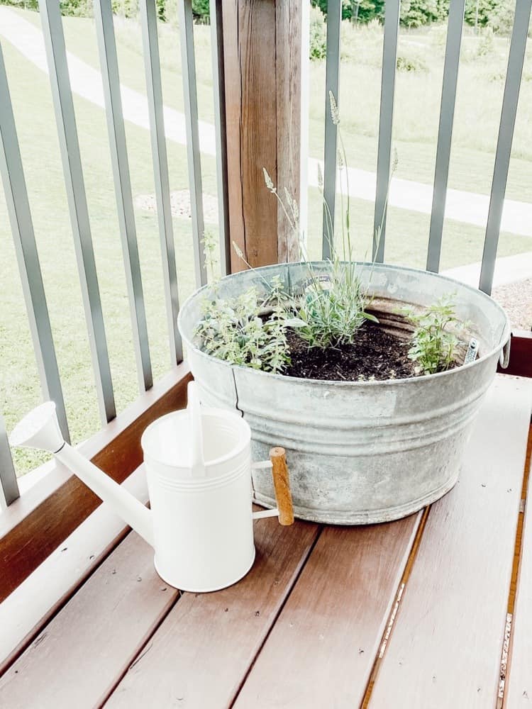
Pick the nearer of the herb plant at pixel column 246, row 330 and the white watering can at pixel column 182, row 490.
white watering can

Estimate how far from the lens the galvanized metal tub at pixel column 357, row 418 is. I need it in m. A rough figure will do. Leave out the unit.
1.3

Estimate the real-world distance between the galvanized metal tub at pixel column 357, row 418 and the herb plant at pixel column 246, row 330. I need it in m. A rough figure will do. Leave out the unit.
0.3

